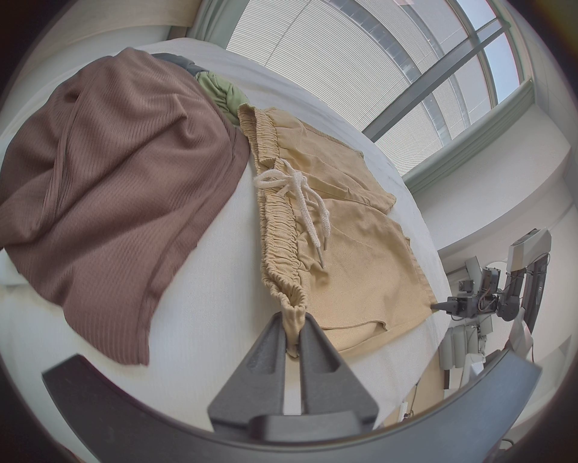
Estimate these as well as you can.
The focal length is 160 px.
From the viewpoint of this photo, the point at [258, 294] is 5 inches away.
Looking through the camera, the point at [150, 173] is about 4 inches away.
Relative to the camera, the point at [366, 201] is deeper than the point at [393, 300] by 3 inches.
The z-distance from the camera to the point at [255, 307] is 5 inches.
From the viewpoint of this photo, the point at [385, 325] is 7 inches away.
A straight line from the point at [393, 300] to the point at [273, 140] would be 12 inches long.
